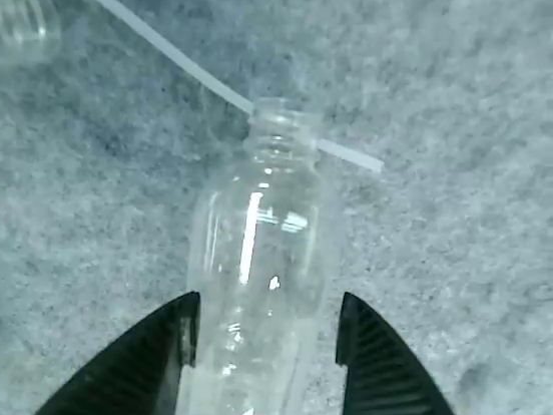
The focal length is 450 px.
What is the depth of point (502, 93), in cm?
12.9
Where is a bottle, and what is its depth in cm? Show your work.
Position in the image: (255, 271)
Edges: (189, 277), (323, 287)
Span in pixels = sqrt((323 - 189)^2 + (287 - 277)^2) = 134 px
Physical span: about 4.5 cm
Depth = focal length * physical span / span in pixels = 450 * 4.5 / 134 = 15.1 cm
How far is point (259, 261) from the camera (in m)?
0.143
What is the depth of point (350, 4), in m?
0.121
